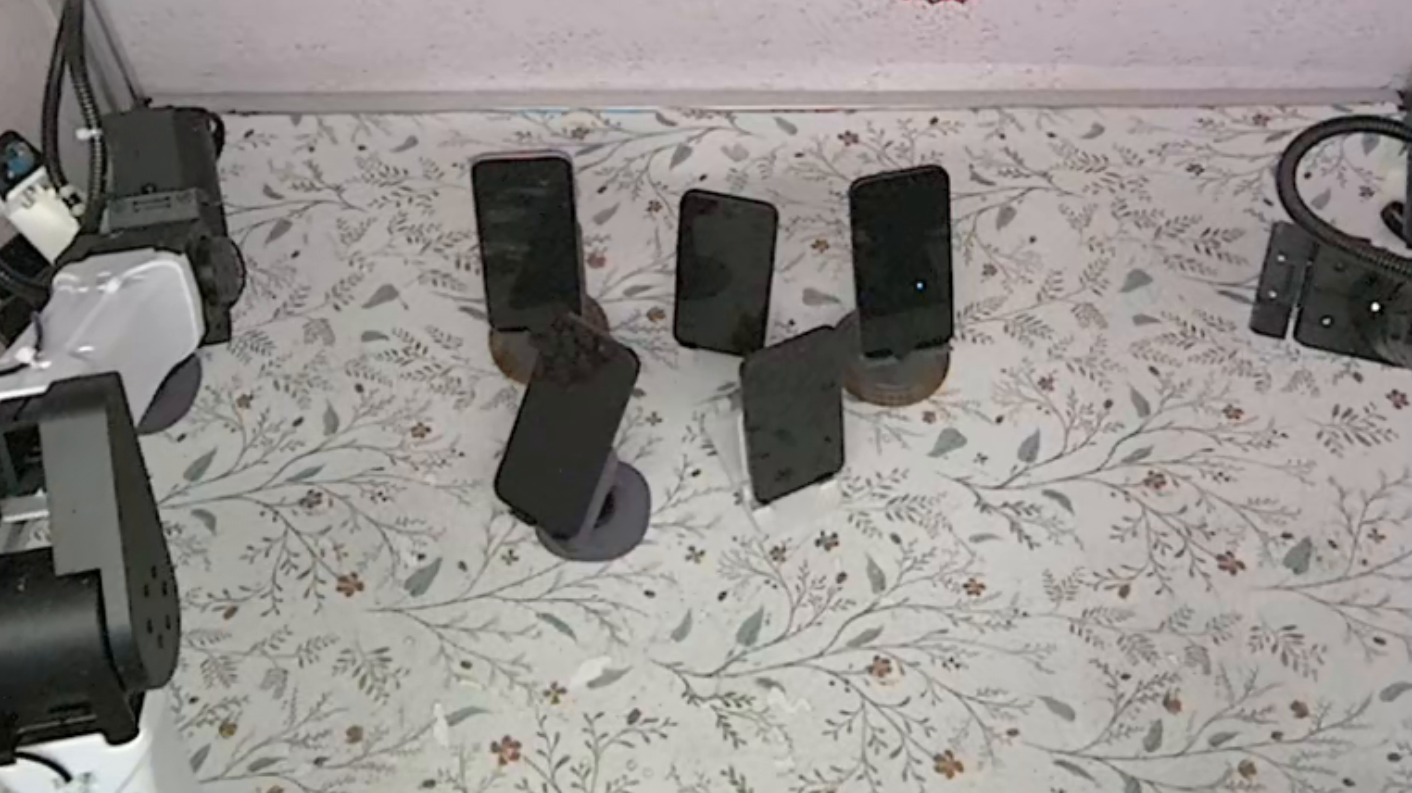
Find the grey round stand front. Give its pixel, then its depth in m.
(619, 510), 0.984 m
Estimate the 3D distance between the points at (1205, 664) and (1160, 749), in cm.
6.8
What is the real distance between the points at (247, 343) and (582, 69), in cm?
38.7
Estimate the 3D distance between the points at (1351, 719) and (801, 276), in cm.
49.7
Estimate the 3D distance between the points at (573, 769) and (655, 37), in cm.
63.0
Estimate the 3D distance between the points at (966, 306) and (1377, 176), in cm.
39.6
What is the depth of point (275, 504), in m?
0.987
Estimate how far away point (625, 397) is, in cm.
89.7
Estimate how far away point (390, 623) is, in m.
0.930
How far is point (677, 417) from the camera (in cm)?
103.5
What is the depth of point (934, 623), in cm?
92.7
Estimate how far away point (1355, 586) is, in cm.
94.5
